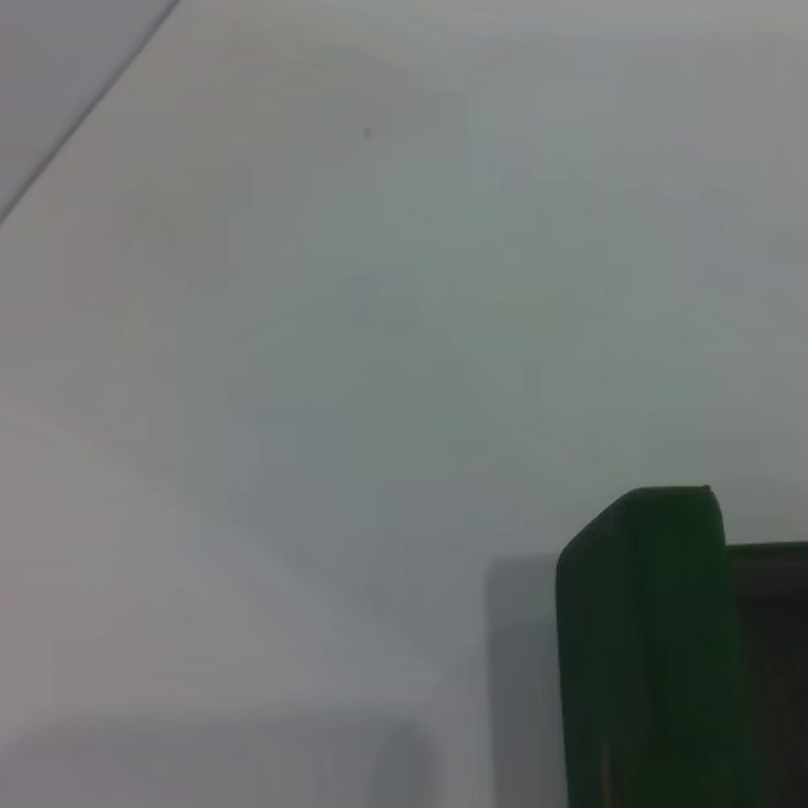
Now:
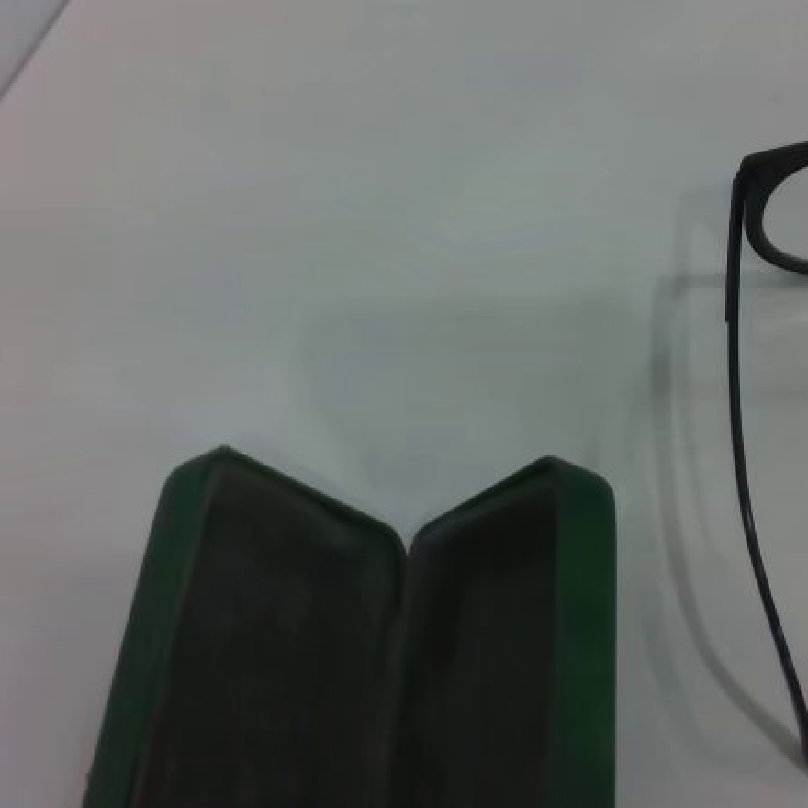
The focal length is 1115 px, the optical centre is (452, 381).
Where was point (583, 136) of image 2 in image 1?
out of view
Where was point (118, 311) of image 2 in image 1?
out of view
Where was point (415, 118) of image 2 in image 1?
out of view
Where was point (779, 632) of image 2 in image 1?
out of view
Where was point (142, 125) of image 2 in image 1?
out of view
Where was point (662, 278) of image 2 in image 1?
out of view
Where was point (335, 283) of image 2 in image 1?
out of view
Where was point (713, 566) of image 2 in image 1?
out of view
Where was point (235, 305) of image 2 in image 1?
out of view
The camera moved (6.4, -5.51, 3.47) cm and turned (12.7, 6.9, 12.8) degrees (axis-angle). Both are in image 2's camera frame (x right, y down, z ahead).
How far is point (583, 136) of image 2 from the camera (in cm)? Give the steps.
Same point in image 1: out of view, so can't triangulate
Depth ≈ 34.9 cm
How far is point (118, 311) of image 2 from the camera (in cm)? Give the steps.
Same point in image 1: out of view, so can't triangulate
Depth ≈ 33.0 cm
